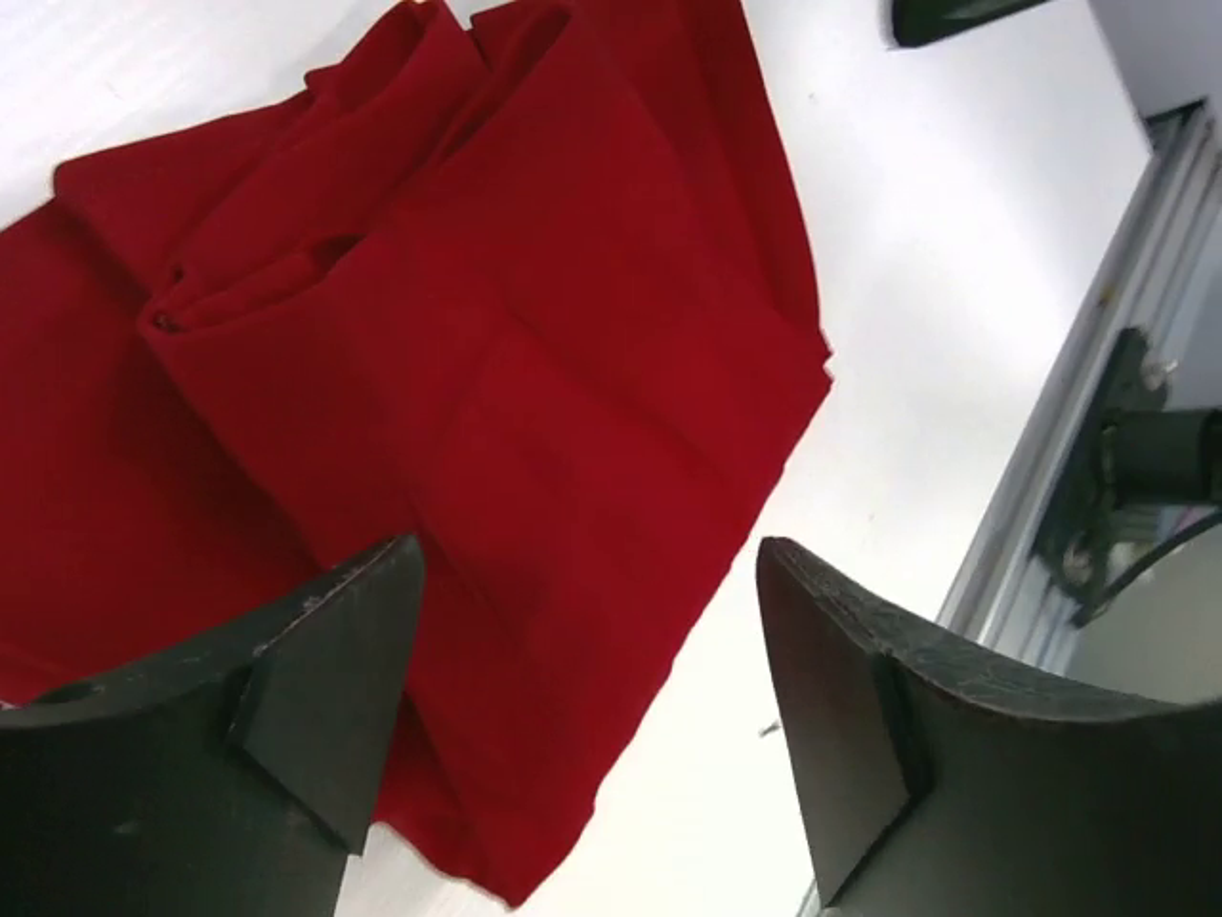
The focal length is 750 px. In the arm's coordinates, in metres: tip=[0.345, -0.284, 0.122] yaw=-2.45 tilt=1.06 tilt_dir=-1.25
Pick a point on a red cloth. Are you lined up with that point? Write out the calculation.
Red cloth: at (478, 295)
Going straight down, the gripper lands at: (469, 528)
Offset right in the image ≈ 0.005 m
Offset up in the image ≈ 0.064 m
Image right, in the arm's axes = (cos(yaw), sin(yaw)) = (cos(-2.45), sin(-2.45)) = (-0.770, -0.638)
Image up, in the arm's axes = (-sin(yaw), cos(yaw)) = (0.638, -0.770)
Move = offset right × image right + offset up × image up = 0.005 × (-0.770, -0.638) + 0.064 × (0.638, -0.770) = (0.037, -0.052) m
Target = tip + move = (0.345, -0.284) + (0.037, -0.052) = (0.382, -0.336) m
Distance to move = √(0.037² + (-0.052)²) = 0.064 m
Lined up (within 0.02 m)? 0.064 ≥ 0.02, so no
